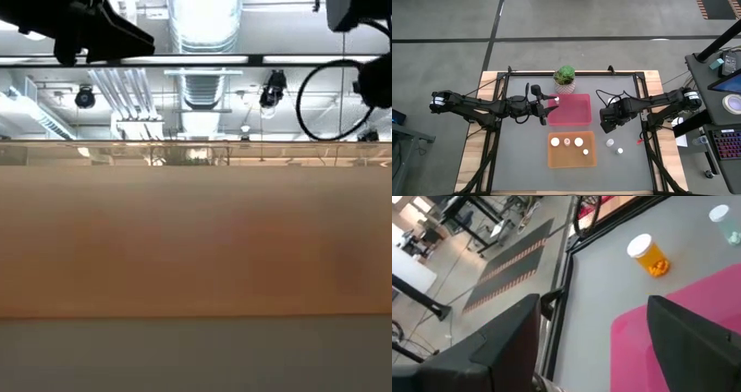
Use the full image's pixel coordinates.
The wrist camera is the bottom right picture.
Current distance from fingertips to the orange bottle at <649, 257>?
37.3 cm

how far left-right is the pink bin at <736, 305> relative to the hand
right: 18.8 cm

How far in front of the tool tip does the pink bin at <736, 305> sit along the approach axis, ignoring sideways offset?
20.4 cm

